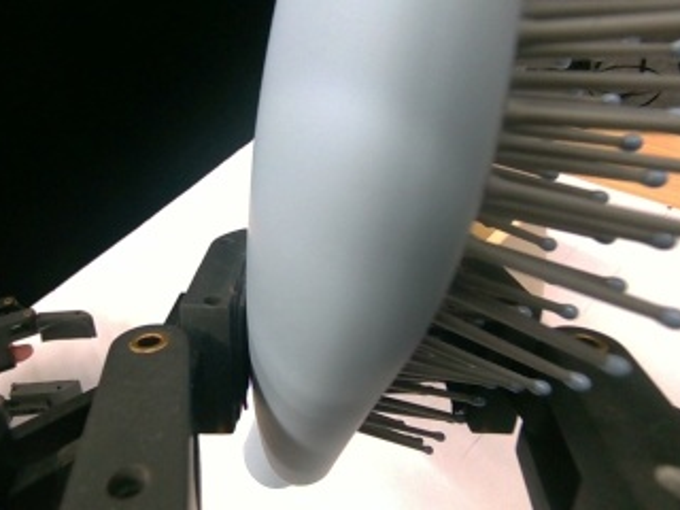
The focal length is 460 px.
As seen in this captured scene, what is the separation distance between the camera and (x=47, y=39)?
809 millimetres

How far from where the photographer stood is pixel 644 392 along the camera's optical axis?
6.5cm

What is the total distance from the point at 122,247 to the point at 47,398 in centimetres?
22.0

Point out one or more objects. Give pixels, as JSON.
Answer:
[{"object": "grey bristles", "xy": [585, 192]}]

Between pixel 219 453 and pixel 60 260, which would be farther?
pixel 60 260

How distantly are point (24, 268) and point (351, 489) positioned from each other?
100.3 centimetres

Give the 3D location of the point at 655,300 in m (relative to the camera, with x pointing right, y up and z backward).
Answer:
(0.189, -0.028, -0.293)

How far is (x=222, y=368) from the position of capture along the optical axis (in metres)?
0.078

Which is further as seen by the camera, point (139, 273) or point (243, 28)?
point (243, 28)

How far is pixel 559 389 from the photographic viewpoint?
0.068 metres

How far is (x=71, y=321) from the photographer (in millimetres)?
328

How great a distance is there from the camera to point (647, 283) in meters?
0.302

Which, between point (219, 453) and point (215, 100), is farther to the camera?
point (215, 100)

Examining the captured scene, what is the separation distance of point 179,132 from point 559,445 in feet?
3.572

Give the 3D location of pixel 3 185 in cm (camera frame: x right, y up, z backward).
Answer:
(-68.2, 14.0, -87.5)

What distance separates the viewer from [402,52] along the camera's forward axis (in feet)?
0.143

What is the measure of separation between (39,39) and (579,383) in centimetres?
102.8

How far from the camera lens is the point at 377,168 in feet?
0.156
